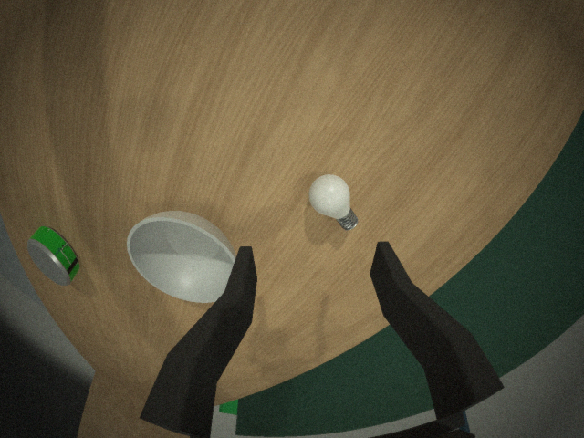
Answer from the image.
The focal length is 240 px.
what depth is the bowl located at <182, 255> at
Give it in centimetres.
Answer:
21.0
How much larger is the depth of the can located at <53, 255> than that of the bulb located at <333, 200>, in centimetres?
Answer:
3.3
How far away from the viewer does pixel <83, 186> sit, in centimetres?
Answer:
16.5
How far back from the lens is pixel <424, 100>, in centimetres?
Answer:
13.1
I'm wondering how far pixel <169, 183> is from the bulb located at <333, 200>. Give it in centimetres.
Answer:
12.5
depth of pixel <299, 288>
Give it in centimetres.
Answer:
24.4
More than 30 cm between the camera and pixel <49, 156>?
Answer:
No
